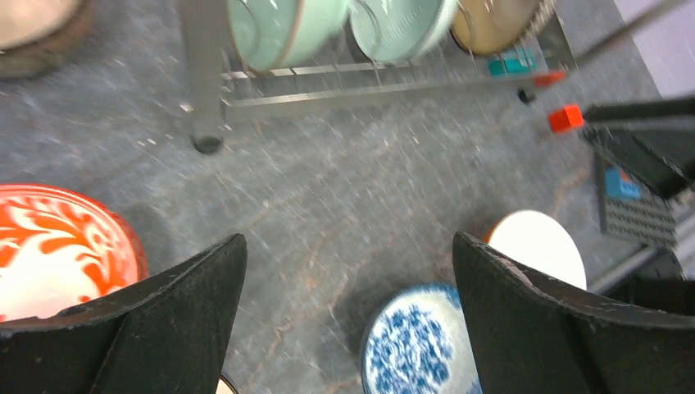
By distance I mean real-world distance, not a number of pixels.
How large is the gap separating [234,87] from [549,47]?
35.1cm

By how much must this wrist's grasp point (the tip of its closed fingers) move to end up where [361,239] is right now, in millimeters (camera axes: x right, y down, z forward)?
(10, 19, 178)

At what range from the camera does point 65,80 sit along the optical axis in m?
0.272

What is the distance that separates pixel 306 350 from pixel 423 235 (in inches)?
5.97

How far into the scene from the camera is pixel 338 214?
1.067ft

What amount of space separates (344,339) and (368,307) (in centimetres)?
3.4

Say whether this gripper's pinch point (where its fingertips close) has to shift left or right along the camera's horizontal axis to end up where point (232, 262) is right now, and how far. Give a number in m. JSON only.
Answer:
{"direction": "left", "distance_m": 0.042}

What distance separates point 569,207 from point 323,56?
0.339 metres

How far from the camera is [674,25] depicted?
55.0 cm

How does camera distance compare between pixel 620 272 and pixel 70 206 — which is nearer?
pixel 70 206

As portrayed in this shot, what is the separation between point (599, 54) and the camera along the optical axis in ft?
1.179

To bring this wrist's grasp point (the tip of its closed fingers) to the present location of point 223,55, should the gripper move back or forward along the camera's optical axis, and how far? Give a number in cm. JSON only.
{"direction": "forward", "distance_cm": 4.0}

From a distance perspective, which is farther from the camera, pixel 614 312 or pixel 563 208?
pixel 563 208

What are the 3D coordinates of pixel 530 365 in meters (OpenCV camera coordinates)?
(0.043, 0.040, 0.084)

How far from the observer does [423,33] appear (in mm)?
276

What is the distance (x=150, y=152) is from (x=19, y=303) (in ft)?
0.421

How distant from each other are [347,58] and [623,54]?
1.529 feet

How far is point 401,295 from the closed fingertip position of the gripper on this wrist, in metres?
0.146

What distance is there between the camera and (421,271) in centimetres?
34.1

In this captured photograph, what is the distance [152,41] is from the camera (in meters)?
0.302

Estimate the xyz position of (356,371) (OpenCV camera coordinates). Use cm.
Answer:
(0.3, 14.7, 30.0)

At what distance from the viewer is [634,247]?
1.483ft

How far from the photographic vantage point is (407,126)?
373 millimetres

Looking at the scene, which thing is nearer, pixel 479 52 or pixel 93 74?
pixel 93 74

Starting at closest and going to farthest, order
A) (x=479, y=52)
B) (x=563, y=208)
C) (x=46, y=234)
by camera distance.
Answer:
(x=46, y=234) → (x=479, y=52) → (x=563, y=208)

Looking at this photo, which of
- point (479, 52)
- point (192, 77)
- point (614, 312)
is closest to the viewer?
point (614, 312)

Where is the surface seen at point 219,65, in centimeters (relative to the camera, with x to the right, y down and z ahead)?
(-7.4, -7.3, 19.5)
